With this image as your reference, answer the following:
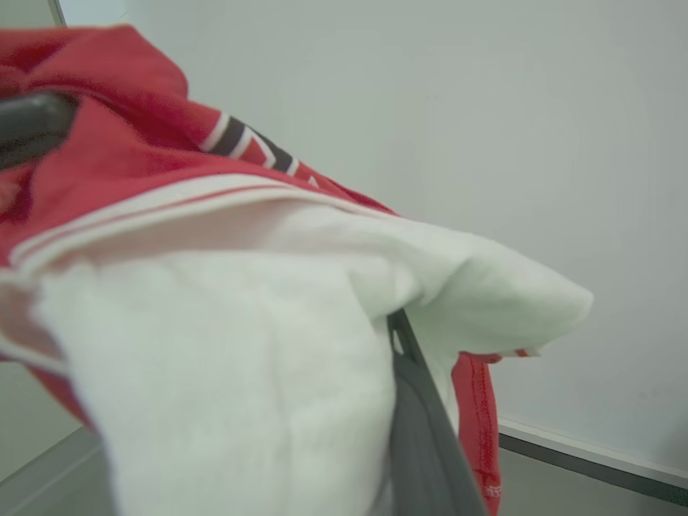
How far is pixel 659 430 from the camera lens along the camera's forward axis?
440 mm

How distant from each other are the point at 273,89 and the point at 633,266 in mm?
606

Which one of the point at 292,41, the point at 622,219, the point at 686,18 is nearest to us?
the point at 686,18

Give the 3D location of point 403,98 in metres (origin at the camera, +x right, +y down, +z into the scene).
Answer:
(0.081, -0.221, 0.495)

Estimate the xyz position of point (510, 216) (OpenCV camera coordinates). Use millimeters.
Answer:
(227, -58, 464)

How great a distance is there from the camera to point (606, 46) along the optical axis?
0.343 metres

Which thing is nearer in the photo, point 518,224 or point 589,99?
point 589,99

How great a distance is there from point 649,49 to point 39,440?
3.614 ft

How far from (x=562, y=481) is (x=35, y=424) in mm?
960

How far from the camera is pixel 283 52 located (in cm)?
58.4

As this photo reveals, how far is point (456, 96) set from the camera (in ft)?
1.481

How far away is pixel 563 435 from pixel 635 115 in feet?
1.637

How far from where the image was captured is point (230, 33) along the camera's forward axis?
0.632 meters

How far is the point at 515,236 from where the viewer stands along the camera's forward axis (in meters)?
0.469

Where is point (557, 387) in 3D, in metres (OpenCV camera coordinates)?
(0.342, 0.208, 0.513)

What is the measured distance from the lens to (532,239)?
45.7 centimetres

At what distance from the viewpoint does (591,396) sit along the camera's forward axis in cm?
48.5

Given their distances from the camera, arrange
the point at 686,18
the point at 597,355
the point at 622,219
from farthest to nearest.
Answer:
the point at 597,355 → the point at 622,219 → the point at 686,18

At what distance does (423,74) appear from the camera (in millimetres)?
466

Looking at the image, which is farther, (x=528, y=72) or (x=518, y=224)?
(x=518, y=224)

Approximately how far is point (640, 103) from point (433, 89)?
0.237m

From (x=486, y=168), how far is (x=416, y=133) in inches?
4.37

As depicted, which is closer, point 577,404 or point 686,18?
point 686,18
